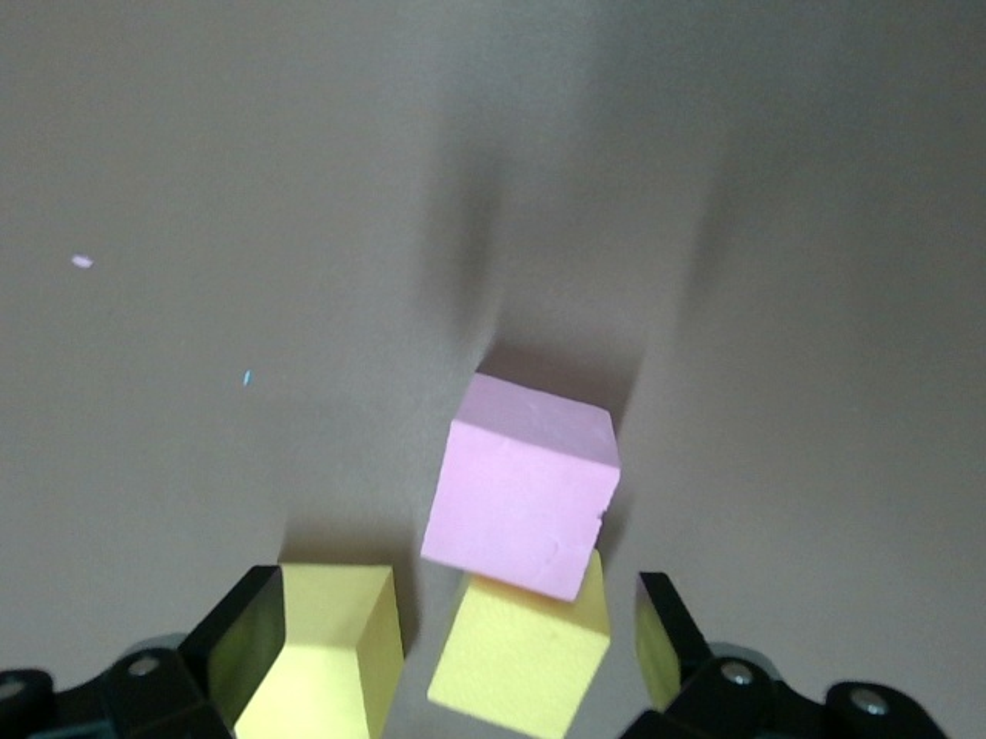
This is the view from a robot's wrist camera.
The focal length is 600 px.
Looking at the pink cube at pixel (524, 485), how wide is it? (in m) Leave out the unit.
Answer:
0.061
